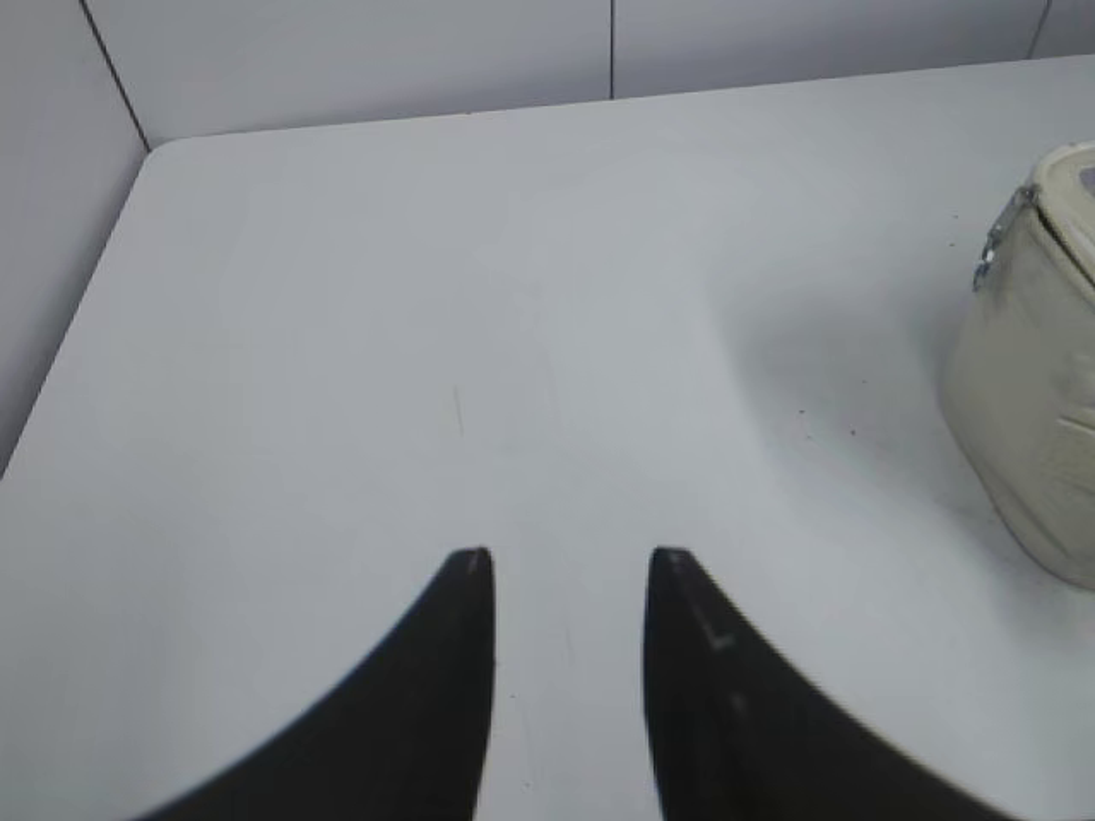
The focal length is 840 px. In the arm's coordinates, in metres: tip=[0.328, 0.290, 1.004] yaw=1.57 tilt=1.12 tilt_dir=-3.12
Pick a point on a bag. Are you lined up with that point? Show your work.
Bag: at (1035, 378)
Spot straight below the gripper: below the image
Gap right in the image ≈ 0.193 m
Gap up in the image ≈ 0.189 m
Image right, in the arm's axes = (cos(yaw), sin(yaw)) = (cos(1.57), sin(1.57)) = (0.001, 1.000)
Image up, in the arm's axes = (-sin(yaw), cos(yaw)) = (-1.000, 0.001)
Move = gap right * image right + gap up * image up = 0.193 * (0.001, 1.000) + 0.189 * (-1.000, 0.001) = (-0.189, 0.193) m
Goal = tip + move = (0.328, 0.290) + (-0.189, 0.193) = (0.139, 0.483) m
Distance to move = sqrt((-0.189)^2 + 0.193^2) = 0.270 m
Lined up (within 0.02 m)? 0.270 >= 0.02, so no
